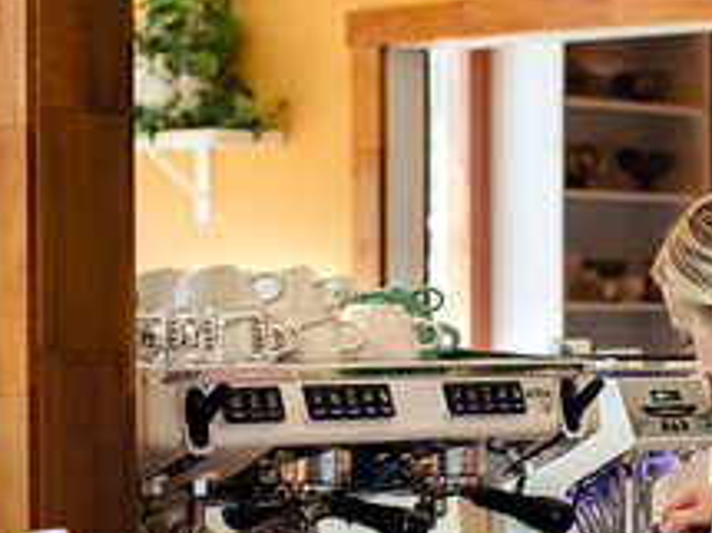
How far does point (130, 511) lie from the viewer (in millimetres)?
3205

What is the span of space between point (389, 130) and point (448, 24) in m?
0.38

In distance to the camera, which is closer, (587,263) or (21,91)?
(21,91)

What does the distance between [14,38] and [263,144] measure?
395cm

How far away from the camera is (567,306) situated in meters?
7.33

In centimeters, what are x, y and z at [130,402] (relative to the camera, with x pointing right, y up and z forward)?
(-28, -17, 321)

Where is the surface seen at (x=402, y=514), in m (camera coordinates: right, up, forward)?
(0.07, -0.35, 3.58)

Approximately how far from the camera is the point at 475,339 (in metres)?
7.23

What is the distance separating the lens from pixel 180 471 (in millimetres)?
3284

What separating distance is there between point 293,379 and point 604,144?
15.6ft

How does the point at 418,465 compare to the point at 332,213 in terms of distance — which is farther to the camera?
the point at 332,213

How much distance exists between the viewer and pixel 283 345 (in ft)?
11.5

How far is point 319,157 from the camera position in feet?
23.0

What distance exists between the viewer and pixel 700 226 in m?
3.11

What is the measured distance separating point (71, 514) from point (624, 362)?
1426 mm

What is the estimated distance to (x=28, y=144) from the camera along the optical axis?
10.2 ft

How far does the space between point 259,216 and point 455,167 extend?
576mm

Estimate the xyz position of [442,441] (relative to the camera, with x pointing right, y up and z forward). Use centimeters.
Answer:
(12, -24, 352)

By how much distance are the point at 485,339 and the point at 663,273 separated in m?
4.12

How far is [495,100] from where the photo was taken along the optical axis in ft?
24.2

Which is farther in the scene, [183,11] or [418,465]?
[183,11]
